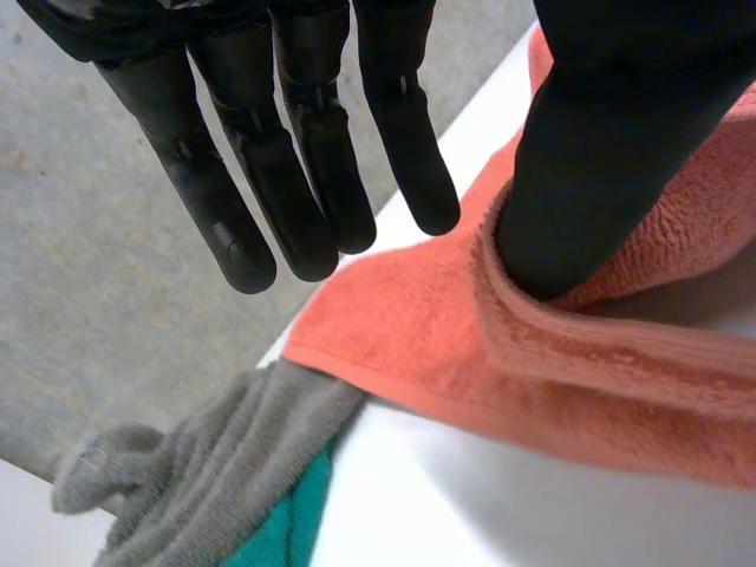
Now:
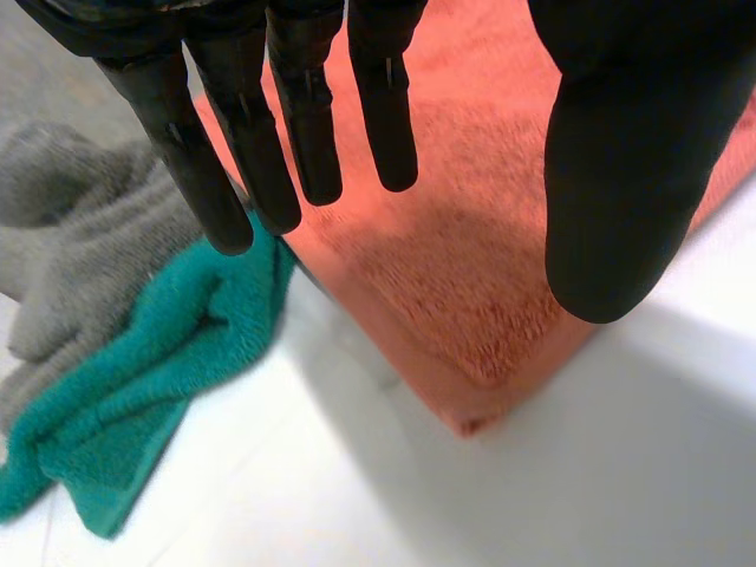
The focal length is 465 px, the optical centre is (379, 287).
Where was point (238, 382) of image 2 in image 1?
out of view
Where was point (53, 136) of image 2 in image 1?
[109, 454]
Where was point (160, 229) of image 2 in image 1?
[184, 560]
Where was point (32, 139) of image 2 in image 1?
[92, 459]
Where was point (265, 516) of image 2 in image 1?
out of view
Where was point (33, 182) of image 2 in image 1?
[93, 494]
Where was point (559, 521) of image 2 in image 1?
out of view
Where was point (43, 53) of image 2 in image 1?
[128, 296]
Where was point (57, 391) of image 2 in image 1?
out of view
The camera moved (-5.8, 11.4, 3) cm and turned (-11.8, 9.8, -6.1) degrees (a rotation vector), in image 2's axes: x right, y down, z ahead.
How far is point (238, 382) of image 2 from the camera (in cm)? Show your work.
Match in image 1: out of view, so can't triangulate
Estimated depth ≈ 21.1 cm
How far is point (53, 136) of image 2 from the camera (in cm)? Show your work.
Match in image 1: (109, 454)
Lens distortion: small
With the camera's turn undone = (109, 454) rotated by (11.8, -9.8, 6.1) degrees = (-6, 330)
Disparity in y = 330 - 136 = 194 px
Pixels from centre = 330 - 287 = 43 px
Depth = (focal length · move down - pixels from centre · move ahead) / disparity = (465 · 11.4 - 43 · 3) / 194 = (5301 - 129) / 194 = 5172 / 194 = 26.7 cm
